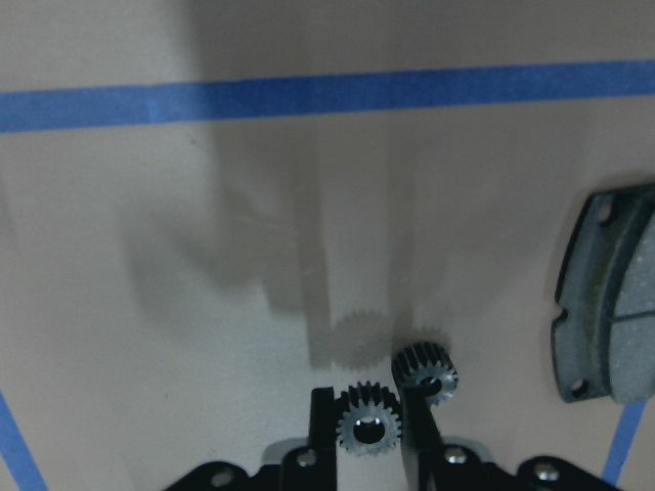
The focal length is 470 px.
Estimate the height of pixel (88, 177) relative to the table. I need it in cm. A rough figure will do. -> 0 centimetres
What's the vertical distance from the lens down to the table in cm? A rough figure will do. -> 13 centimetres
